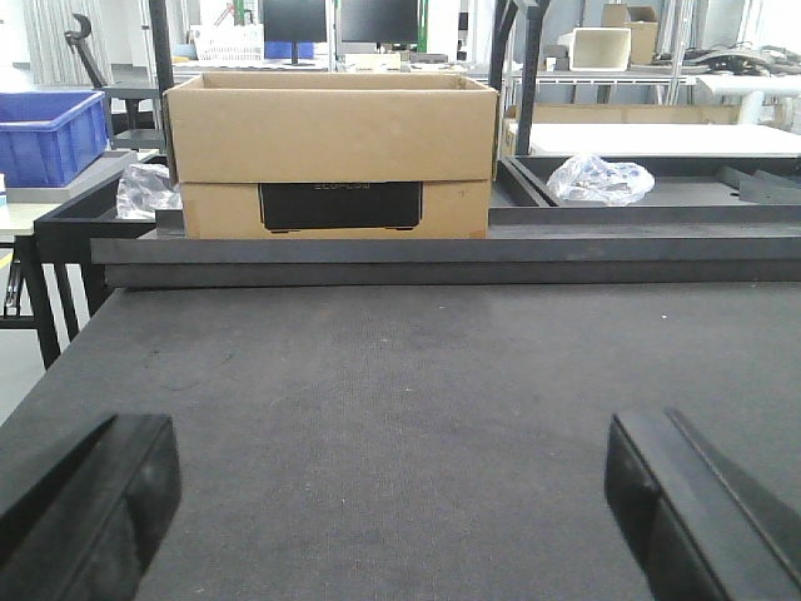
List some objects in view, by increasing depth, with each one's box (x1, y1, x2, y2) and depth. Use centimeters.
1. brown cardboard box: [166, 71, 498, 183]; 84.2 cm
2. brown cardboard box: [181, 180, 491, 239]; 93.5 cm
3. clear plastic bag: [116, 164, 183, 219]; 134.8 cm
4. blue plastic crate: [0, 91, 108, 188]; 136.6 cm
5. clear plastic bag: [547, 154, 655, 207]; 166.2 cm

